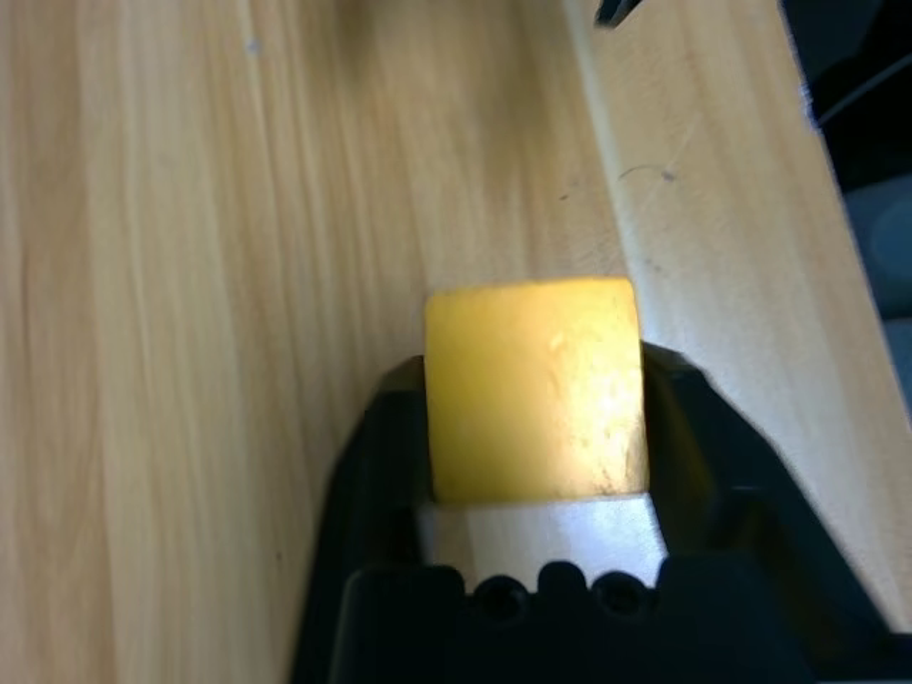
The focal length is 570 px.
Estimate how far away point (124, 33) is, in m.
0.25
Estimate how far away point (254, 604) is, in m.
0.21
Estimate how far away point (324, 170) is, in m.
0.24
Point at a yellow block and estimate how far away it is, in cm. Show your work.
Pixel: (533, 371)
Edge pixels: (528, 284), (541, 500)
Size in the image = sqrt((541 - 528)^2 + (500 - 284)^2) = 216 px
Actual size: about 3.9 cm
Distance = focal length * actual size / size in the image = 570 * 3.9 / 216 = 10.3 cm
